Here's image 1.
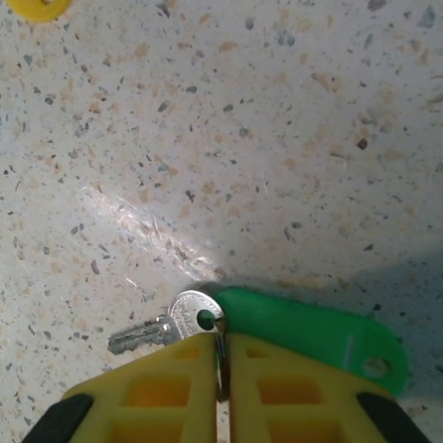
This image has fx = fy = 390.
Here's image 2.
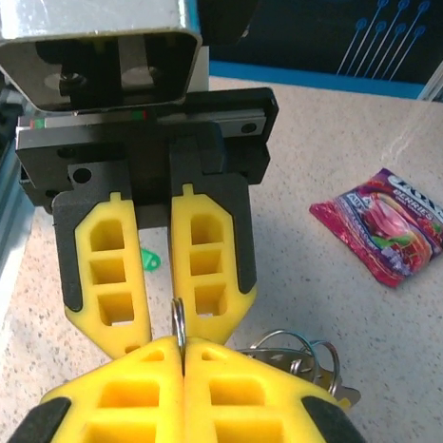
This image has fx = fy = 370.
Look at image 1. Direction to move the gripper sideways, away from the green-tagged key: left.
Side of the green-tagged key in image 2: left.
